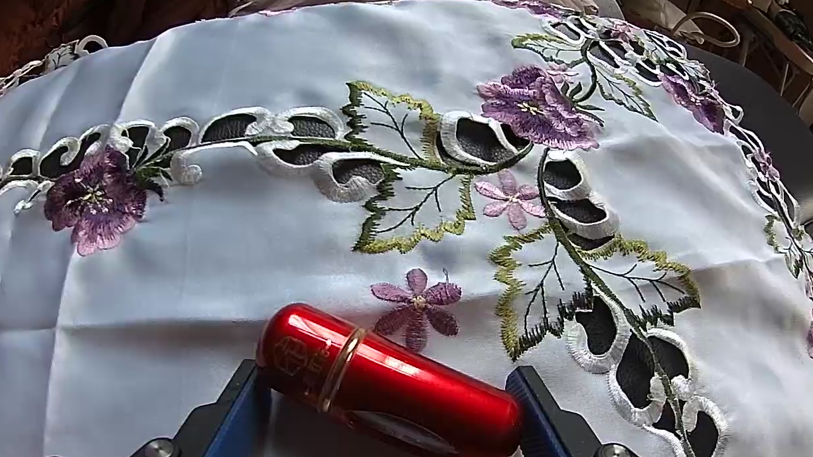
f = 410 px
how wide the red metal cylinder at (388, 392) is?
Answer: 2.4 centimetres.
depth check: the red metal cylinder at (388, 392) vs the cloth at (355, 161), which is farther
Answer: The cloth.
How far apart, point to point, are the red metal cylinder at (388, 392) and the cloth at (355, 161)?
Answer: 9.3 centimetres.
